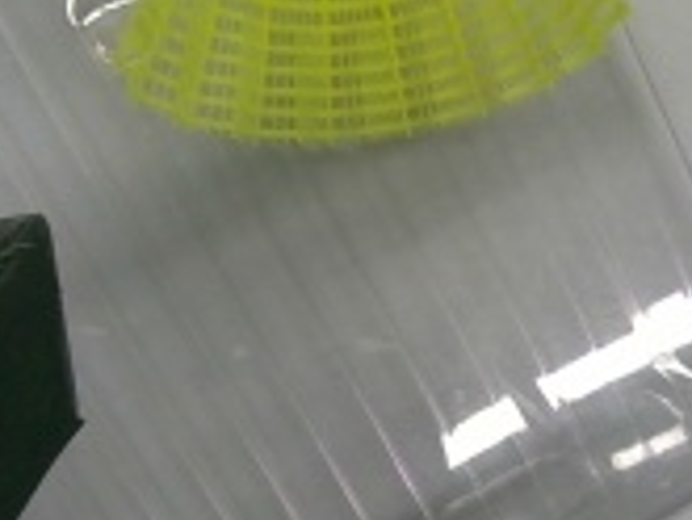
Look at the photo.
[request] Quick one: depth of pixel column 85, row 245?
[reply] 15.3 cm.
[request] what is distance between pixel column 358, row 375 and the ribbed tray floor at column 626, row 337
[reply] 5.0 cm.
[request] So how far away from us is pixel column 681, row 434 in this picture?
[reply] 16.5 cm.
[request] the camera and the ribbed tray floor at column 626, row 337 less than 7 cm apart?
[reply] No.
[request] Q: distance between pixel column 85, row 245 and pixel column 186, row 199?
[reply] 1.8 cm.
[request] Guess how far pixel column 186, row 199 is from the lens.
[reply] 15.4 cm.
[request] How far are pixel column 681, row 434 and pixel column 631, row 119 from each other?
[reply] 5.9 cm.
